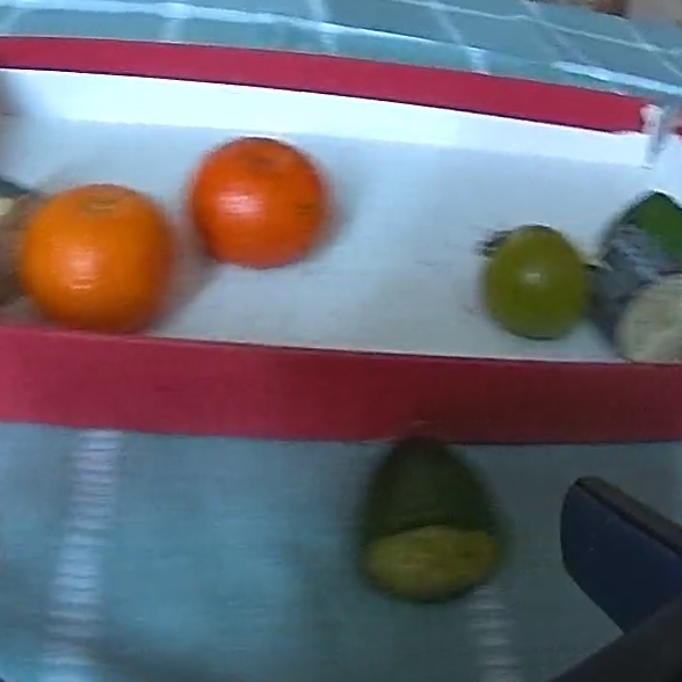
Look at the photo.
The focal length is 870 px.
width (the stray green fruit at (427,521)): 2.7 centimetres
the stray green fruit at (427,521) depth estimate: 16.6 centimetres
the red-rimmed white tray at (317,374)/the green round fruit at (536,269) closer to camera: the red-rimmed white tray
